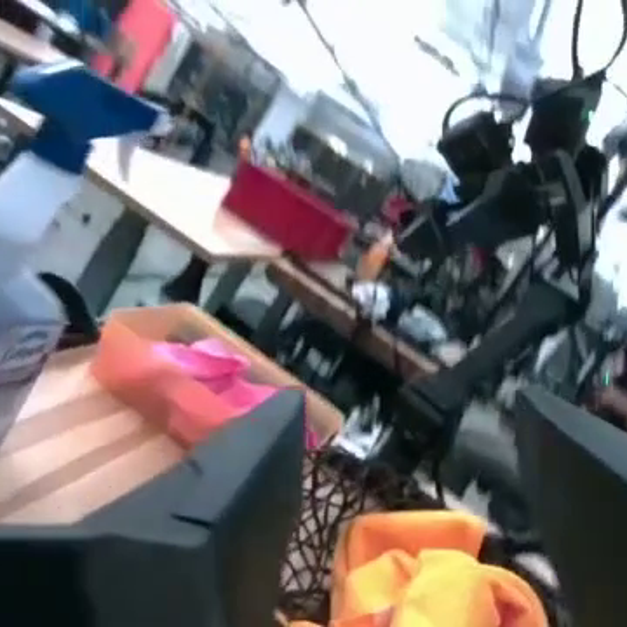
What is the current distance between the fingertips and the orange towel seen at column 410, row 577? Approximately 37.5cm.
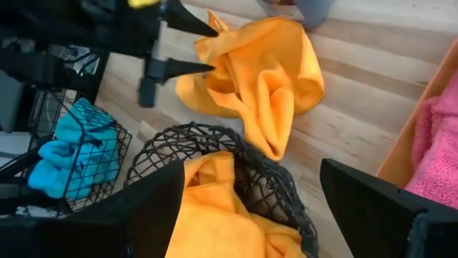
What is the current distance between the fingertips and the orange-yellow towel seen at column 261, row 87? Approximately 23.5cm.
